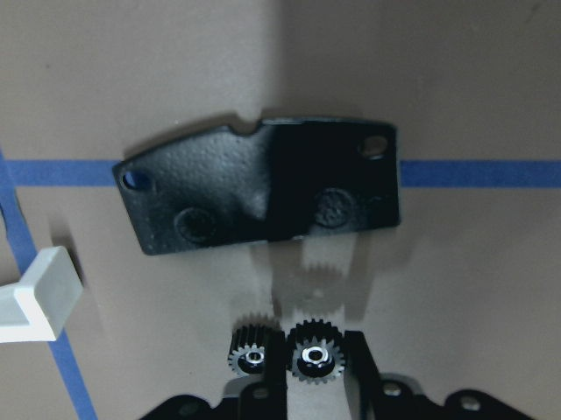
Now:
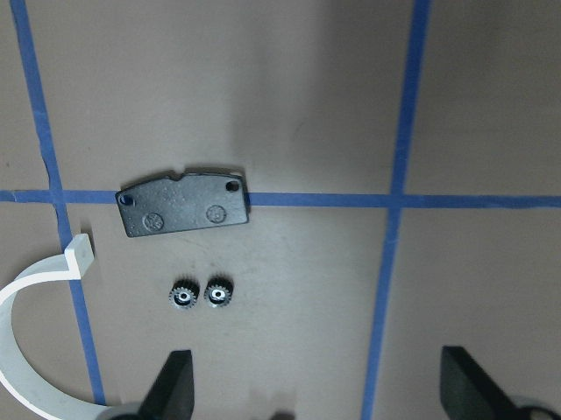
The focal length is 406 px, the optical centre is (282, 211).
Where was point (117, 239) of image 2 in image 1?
[125, 255]
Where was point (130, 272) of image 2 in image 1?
[151, 312]
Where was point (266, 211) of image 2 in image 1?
[431, 199]
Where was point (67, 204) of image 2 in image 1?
[19, 188]
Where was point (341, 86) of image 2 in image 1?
out of view
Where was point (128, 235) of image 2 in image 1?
[145, 252]
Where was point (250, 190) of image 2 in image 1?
[407, 156]
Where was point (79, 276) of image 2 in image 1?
[52, 332]
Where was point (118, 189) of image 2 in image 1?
[119, 157]
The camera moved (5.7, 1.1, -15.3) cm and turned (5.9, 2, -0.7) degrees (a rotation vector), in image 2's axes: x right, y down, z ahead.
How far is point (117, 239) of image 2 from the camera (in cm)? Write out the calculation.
Match in image 1: (125, 255)
Lens distortion: small
Without the rotation = (125, 255) rotated by (-5.9, -2, 0.7) degrees = (105, 297)
Disparity in y = 297 - 239 = 58 px
Pixels from centre = 297 - 211 = 86 px
Depth = (focal length · move down - pixels from centre · move ahead) / disparity = (406 · 1.1 - 86 · (-15.3)) / 58 = (446.6 - (-1315.8)) / 58 = 1762.4 / 58 = 30.4 cm
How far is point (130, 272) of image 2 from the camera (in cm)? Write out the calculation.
Match in image 1: (151, 312)
Lens distortion: small
Without the rotation = (151, 312) rotated by (-5.9, -2, 0.7) degrees = (129, 357)
Disparity in y = 357 - 272 = 85 px
Pixels from centre = 357 - 211 = 146 px
Depth = (focal length · move down - pixels from centre · move ahead) / disparity = (406 · 1.1 - 146 · (-15.3)) / 85 = (446.6 - (-2233.8)) / 85 = 2680.4 / 85 = 31.5 cm
